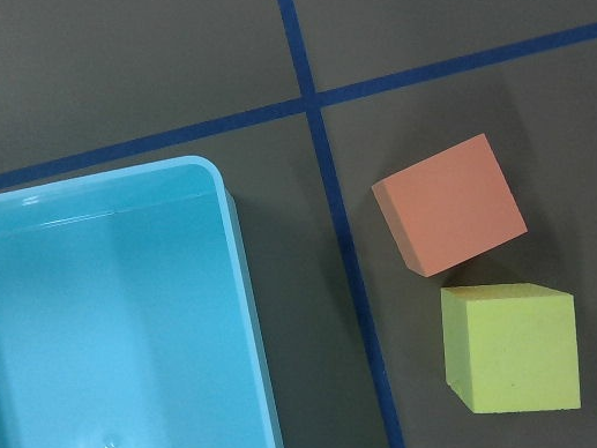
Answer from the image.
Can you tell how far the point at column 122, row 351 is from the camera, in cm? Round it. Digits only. 37
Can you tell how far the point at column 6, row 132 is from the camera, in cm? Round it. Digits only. 37
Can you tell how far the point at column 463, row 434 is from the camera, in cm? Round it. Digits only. 37
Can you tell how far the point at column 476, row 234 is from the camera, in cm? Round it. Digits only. 30
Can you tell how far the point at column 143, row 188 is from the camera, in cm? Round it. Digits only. 30
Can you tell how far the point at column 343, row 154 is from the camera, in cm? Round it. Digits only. 36
